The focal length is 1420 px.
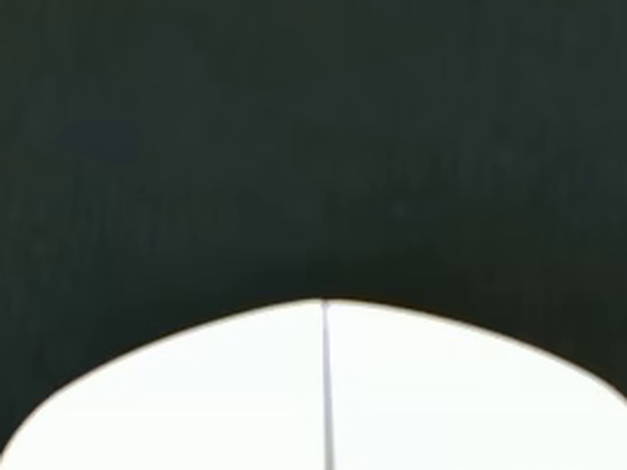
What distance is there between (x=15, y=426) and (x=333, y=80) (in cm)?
3.7

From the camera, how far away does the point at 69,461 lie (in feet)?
0.330

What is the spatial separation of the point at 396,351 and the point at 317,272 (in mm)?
13

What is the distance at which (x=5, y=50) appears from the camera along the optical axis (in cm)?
10.7

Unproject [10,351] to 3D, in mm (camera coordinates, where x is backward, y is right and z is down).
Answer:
(-111, -24, 9)

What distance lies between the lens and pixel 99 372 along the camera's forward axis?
0.338ft

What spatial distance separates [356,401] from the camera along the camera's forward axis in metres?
0.101

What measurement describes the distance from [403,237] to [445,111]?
0.034 ft

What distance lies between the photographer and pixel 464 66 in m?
0.110

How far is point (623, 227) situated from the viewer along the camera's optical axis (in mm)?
114

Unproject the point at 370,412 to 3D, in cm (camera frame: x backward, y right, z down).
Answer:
(-10.1, 0.4, 1.3)

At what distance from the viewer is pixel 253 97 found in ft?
0.358

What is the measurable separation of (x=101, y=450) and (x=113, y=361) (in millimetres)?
13

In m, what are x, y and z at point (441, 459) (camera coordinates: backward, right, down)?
(-0.099, 0.009, 0.016)

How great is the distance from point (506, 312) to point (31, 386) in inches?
1.51

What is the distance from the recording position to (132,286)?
4.37 inches

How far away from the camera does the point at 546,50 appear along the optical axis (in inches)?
4.36
